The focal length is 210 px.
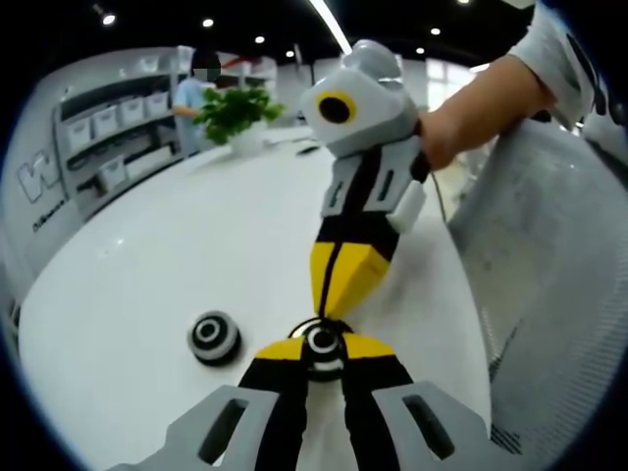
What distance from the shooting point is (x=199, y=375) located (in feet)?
0.371

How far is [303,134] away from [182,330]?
1.134 m

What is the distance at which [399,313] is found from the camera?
0.153 metres

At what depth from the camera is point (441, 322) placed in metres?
0.140

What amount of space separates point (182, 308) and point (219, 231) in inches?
5.41

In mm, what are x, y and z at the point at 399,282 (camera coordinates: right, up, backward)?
(74, -37, -180)

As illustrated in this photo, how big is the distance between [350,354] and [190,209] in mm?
402

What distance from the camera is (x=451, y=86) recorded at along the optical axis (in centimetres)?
308.4

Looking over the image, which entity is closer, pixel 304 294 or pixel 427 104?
pixel 304 294

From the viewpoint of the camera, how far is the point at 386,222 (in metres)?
0.118

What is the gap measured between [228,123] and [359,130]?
2.315 ft

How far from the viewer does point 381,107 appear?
106 millimetres

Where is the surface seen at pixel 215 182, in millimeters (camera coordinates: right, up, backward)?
(-274, 157, -487)

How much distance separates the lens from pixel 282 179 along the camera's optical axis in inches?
17.13

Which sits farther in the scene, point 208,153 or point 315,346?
point 208,153

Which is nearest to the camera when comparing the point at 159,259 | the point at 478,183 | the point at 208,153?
the point at 478,183

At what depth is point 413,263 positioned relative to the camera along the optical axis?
7.81 inches
